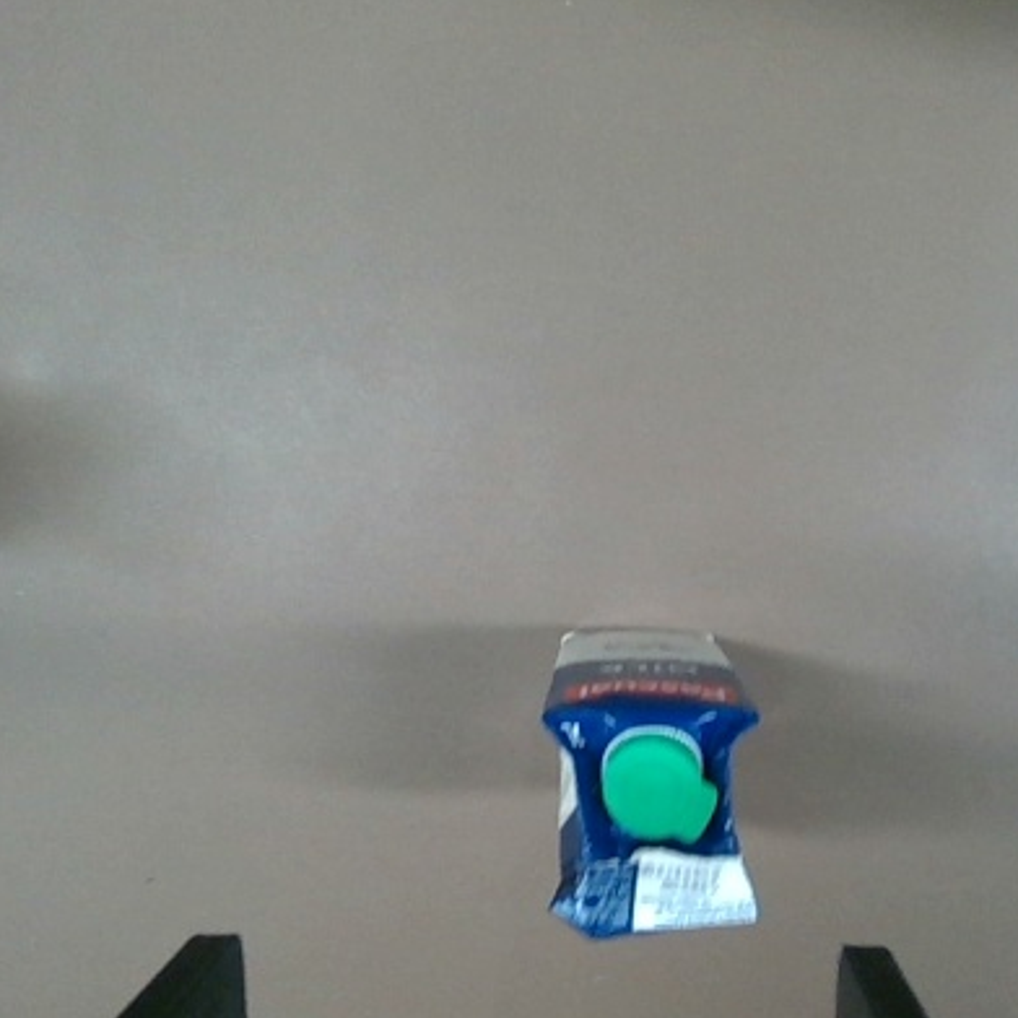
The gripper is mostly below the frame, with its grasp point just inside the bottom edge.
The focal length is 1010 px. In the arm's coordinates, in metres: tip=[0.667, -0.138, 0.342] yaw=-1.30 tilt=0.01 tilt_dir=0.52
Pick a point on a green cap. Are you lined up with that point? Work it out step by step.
Green cap: pixel (658, 795)
Spot straight below the gripper: (575, 777)
Gap right in the picture ≈ 0.026 m
Gap up in the picture ≈ -0.004 m
Picture right, in the arm's axes = (cos(yaw), sin(yaw)) = (cos(-1.30), sin(-1.30)) = (0.267, -0.964)
Picture up, in the arm's axes = (-sin(yaw), cos(yaw)) = (0.964, 0.267)
Move = gap right * picture right + gap up * picture up = 0.026 * (0.267, -0.964) + (-0.004) * (0.964, 0.267) = (0.003, -0.026) m
Goal = tip + move = (0.667, -0.138) + (0.003, -0.026) = (0.670, -0.164) m
Length of the move = sqrt(0.003^2 + (-0.026)^2) = 0.026 m
Lined up (within 0.02 m)? 0.026 >= 0.02, so no
